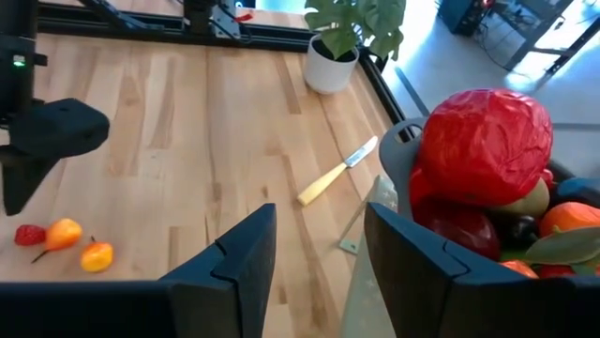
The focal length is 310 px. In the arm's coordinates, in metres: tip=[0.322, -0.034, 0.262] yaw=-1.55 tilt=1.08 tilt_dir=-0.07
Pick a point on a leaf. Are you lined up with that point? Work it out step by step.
Leaf: at (565, 247)
Going straight down, the gripper lands: below the picture
Error right in the picture ≈ 0.149 m
Error up in the picture ≈ 0.021 m
Picture right, in the arm's axes = (cos(yaw), sin(yaw)) = (cos(-1.55), sin(-1.55)) = (0.021, -1.000)
Picture up, in the arm's axes = (-sin(yaw), cos(yaw)) = (1.000, 0.021)
Move = error right * picture right + error up * picture up = 0.149 * (0.021, -1.000) + 0.021 * (1.000, 0.021) = (0.024, -0.149) m
Target = tip + move = (0.322, -0.034) + (0.024, -0.149) = (0.346, -0.183) m
Distance to move = sqrt(0.024^2 + (-0.149)^2) = 0.151 m
Lined up (within 0.02 m)? 0.151 >= 0.02, so no
